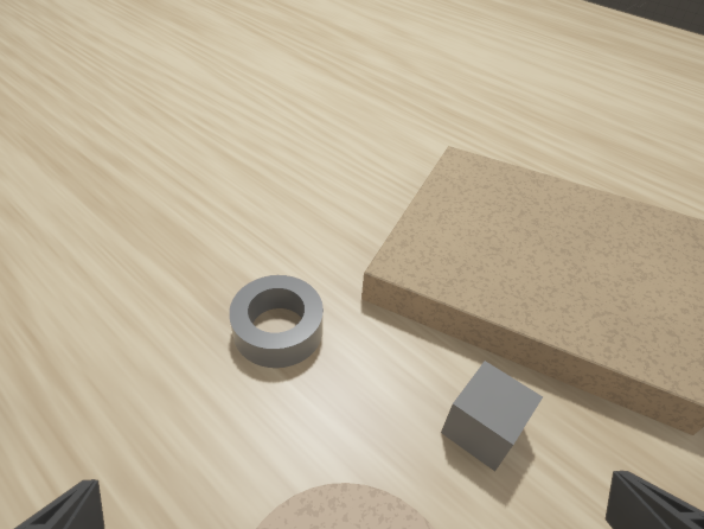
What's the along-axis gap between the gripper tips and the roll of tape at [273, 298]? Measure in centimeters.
19.8 centimeters

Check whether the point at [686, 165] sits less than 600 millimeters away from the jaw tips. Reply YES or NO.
YES

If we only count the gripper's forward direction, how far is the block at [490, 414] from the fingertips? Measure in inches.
4.5 inches

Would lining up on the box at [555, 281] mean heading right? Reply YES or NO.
YES

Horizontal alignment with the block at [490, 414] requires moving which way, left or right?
Right

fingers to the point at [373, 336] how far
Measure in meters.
0.191 meters

